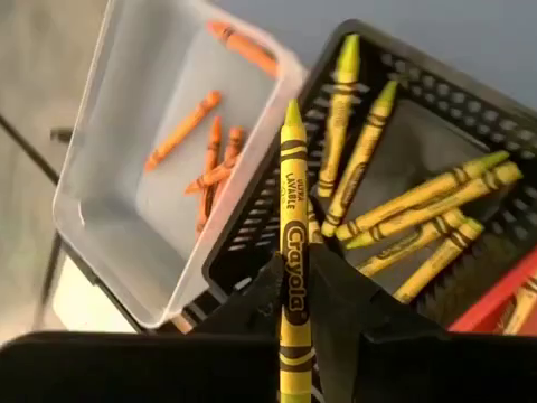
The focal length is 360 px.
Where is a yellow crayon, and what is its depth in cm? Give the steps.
Position in the image: (465, 172)
Opposite edges: (336, 237), (506, 152)
Size in the image = sqrt((506 - 336)**2 + (237 - 152)**2) = 190 px
True size ~ 9.1 cm
Distance = focal length * true size / size in the image = 360 * 9.1 / 190 = 17.2 cm
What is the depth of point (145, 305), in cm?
24.4
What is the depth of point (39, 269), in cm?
213.3
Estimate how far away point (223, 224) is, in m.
0.203
